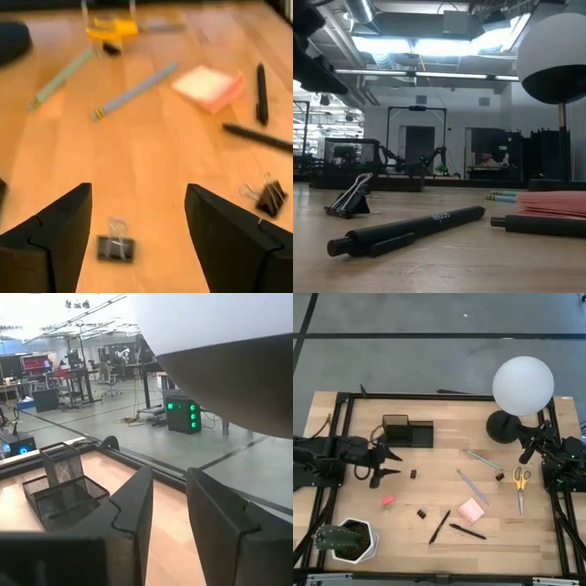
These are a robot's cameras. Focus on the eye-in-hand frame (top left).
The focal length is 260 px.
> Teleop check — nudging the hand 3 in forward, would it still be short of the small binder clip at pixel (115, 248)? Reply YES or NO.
YES.
